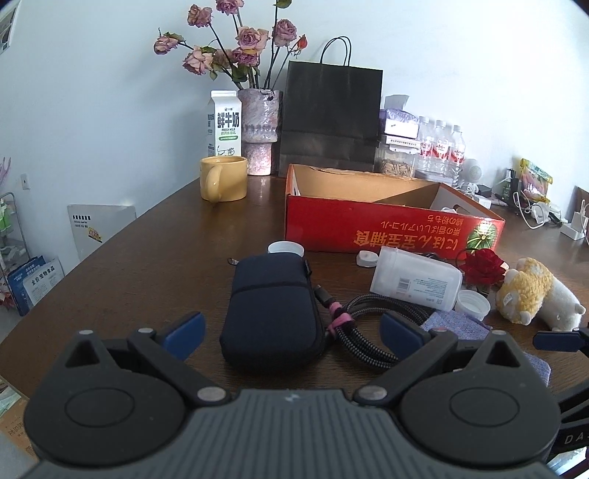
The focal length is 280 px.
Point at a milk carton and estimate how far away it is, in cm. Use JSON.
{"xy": [224, 123], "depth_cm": 62.0}
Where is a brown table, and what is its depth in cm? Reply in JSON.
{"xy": [147, 265], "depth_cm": 29.2}
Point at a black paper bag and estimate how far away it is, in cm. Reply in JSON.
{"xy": [331, 114], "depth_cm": 65.3}
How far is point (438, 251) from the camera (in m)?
0.342
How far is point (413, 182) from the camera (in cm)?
52.2
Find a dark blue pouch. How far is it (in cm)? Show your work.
Position in the image: (272, 306)
Edge pixels: (224, 322), (317, 304)
Apparent span = √((317 − 224)² + (322 − 304)²) = 95 px
Actual span ≈ 7.2 cm
Distance from the camera = focal length × actual span ÷ apparent span = 280 × 7.2 ÷ 95 = 21.2 cm
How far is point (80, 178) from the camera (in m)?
0.872
